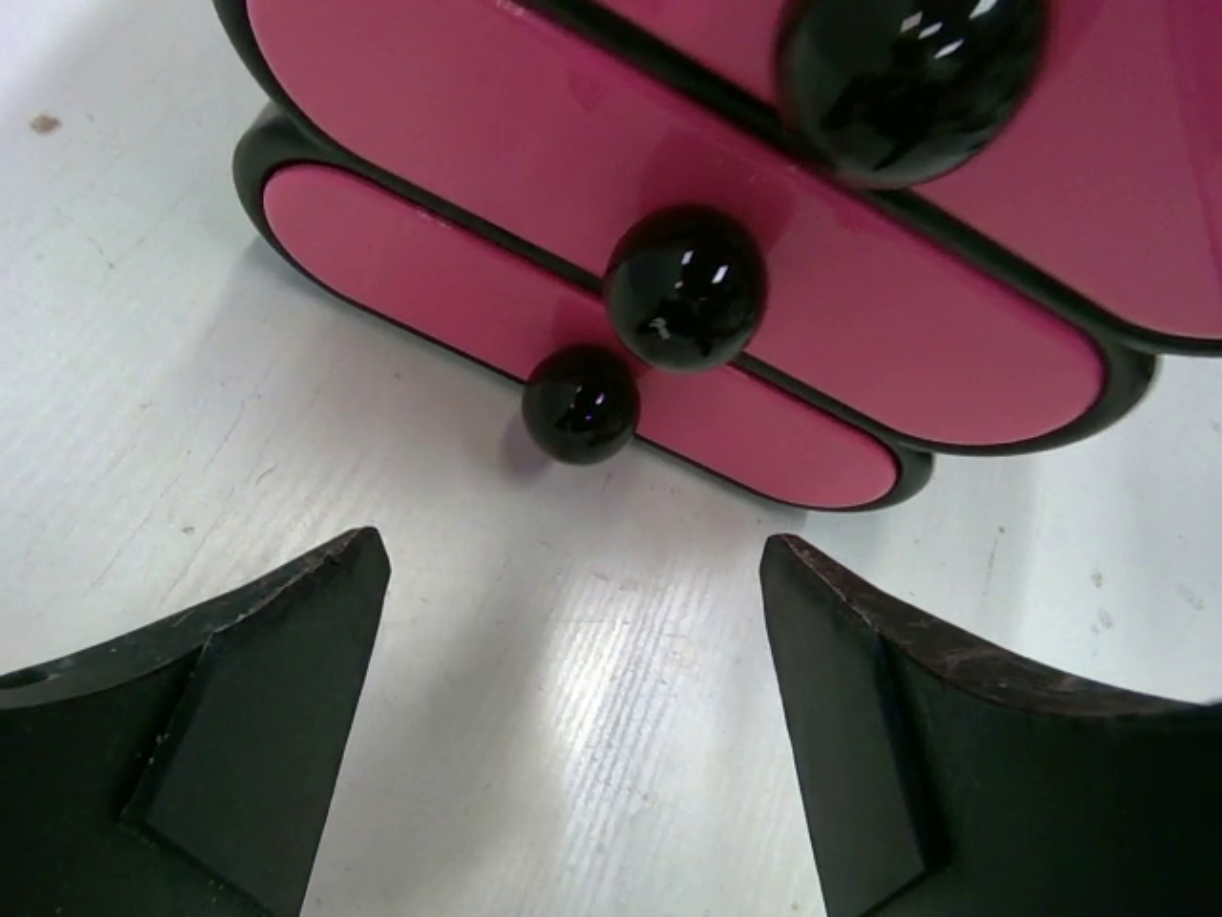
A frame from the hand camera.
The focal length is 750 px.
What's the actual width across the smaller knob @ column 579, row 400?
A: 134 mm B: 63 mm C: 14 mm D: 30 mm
D

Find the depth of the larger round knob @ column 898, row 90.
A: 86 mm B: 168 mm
A

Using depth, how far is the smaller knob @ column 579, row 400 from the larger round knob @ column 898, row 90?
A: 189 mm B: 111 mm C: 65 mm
B

